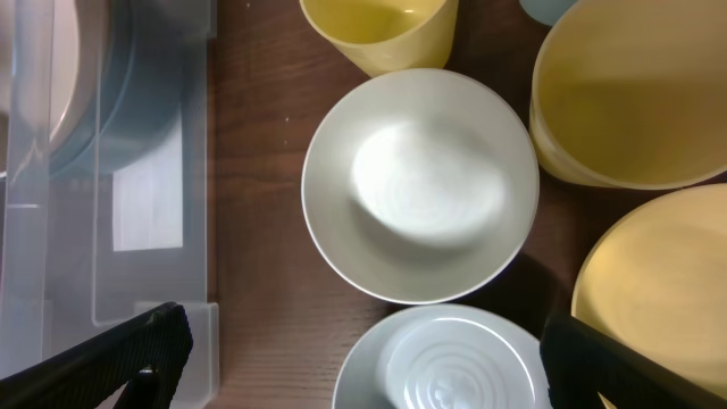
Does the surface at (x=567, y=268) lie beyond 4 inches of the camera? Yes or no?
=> Yes.
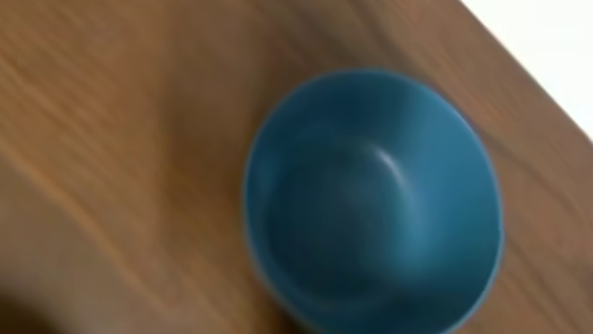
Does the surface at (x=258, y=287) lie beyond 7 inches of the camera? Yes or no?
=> Yes.
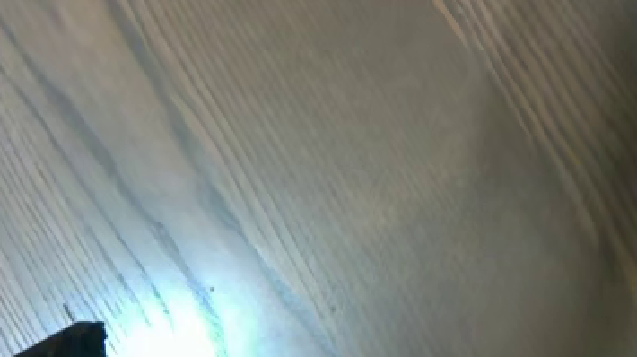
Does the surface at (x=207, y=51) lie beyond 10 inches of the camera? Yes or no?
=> Yes.
